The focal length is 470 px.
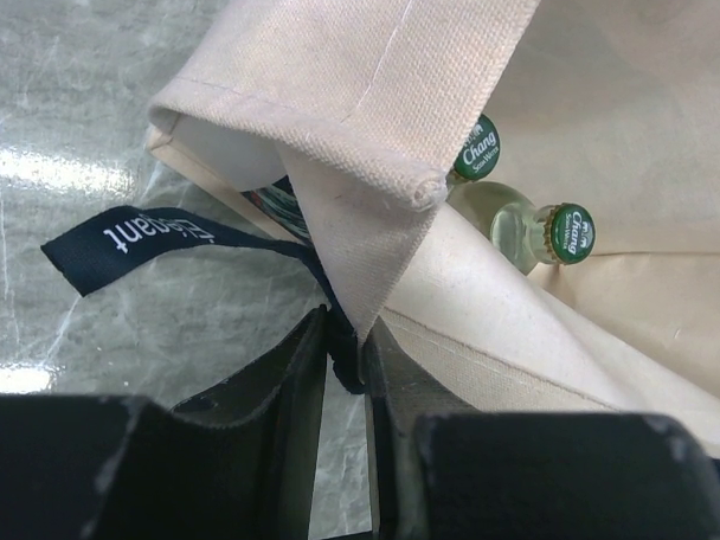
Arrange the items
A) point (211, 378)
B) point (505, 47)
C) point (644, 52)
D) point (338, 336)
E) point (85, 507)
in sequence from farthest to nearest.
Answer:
point (211, 378) > point (644, 52) > point (338, 336) > point (505, 47) > point (85, 507)

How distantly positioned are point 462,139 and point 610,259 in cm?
34.1

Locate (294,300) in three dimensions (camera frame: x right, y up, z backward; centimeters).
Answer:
(-4.6, -2.1, -32.4)

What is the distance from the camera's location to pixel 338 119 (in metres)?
0.094

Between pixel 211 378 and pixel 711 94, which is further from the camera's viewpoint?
pixel 211 378

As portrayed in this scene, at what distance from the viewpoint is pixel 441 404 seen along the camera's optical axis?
0.080 meters

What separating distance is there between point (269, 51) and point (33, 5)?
23.9 centimetres

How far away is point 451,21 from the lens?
0.086 m

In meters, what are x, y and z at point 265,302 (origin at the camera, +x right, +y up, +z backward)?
(-0.064, -0.022, -0.316)

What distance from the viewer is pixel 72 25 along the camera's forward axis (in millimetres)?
263

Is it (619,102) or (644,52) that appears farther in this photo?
(619,102)

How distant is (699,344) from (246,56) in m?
0.310

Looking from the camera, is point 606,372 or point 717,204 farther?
point 717,204

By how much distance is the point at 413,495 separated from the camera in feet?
0.135

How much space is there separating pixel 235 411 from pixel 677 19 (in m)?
0.242

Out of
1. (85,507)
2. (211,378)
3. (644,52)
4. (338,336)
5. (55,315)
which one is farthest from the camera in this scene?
(211,378)

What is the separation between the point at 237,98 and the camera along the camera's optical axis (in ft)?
0.351

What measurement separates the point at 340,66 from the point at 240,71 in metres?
0.028

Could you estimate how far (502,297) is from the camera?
0.145 m

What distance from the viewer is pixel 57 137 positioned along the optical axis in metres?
0.262

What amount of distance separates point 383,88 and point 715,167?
26.6cm

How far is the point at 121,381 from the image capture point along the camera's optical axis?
0.279 metres

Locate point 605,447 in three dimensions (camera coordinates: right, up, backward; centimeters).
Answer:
(1.7, -1.2, -3.2)
